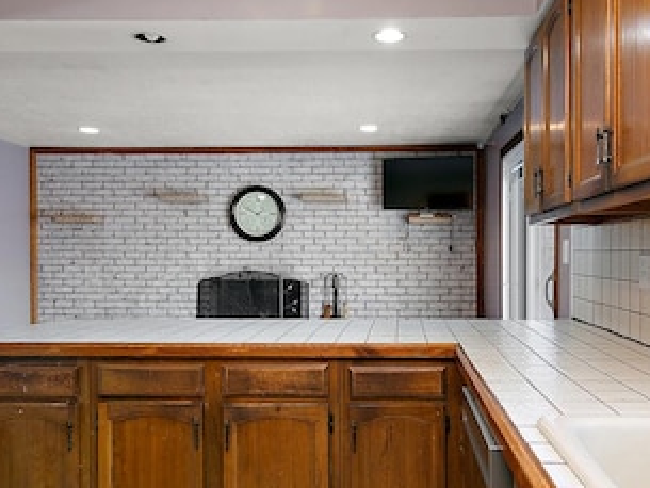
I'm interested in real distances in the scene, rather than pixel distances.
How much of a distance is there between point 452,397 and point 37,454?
57.8 inches

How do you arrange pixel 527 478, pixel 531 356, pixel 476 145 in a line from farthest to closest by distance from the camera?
pixel 476 145 → pixel 531 356 → pixel 527 478

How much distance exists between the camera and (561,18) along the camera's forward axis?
7.86 feet

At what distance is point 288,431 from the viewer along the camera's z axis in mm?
2638

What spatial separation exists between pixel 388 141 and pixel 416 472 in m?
4.66

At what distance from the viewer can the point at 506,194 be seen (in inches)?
221

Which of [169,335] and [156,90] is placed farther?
[156,90]

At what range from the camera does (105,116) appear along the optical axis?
5.97m

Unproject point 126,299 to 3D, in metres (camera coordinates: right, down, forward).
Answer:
(-1.84, 0.55, 7.46)

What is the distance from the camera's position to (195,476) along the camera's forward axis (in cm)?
267

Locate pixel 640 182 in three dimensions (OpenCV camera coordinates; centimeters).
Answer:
(68, -14, 157)

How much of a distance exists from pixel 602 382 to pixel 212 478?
153 centimetres

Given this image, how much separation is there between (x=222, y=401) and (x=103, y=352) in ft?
1.44

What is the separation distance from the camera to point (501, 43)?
325 cm

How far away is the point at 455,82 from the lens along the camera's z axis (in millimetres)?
4583

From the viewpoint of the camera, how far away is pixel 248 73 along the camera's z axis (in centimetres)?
453

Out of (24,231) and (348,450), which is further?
(24,231)

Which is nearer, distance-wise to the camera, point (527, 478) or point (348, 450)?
point (527, 478)

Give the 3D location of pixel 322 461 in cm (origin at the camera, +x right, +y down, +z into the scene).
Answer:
(-1, 77, 262)

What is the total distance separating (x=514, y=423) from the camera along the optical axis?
4.19 feet

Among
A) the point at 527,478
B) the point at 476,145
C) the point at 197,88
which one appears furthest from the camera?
the point at 476,145

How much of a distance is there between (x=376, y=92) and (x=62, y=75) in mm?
1847

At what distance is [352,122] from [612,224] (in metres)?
3.44
